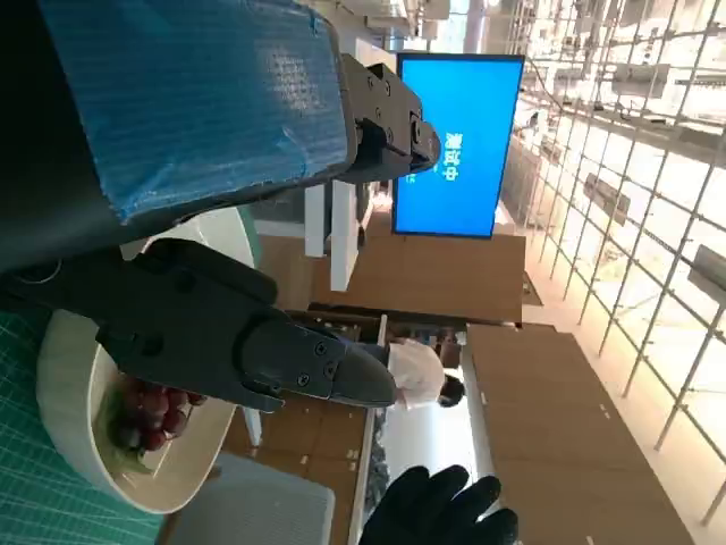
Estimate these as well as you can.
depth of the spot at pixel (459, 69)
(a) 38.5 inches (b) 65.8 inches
a
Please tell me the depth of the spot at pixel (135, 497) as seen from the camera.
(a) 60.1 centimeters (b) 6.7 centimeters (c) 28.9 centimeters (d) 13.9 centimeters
c
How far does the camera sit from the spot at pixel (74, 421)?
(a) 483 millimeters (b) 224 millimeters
b
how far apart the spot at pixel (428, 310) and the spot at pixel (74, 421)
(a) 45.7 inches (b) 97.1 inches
b
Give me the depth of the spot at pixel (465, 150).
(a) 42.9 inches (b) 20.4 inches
a
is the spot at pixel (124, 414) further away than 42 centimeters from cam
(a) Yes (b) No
b
